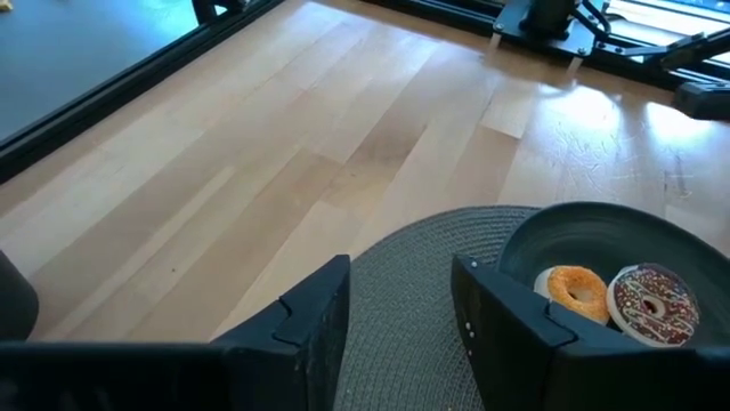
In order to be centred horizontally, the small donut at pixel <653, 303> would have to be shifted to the left.
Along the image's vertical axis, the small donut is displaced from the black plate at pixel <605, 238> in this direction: down.
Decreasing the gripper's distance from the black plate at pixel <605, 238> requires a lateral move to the right.
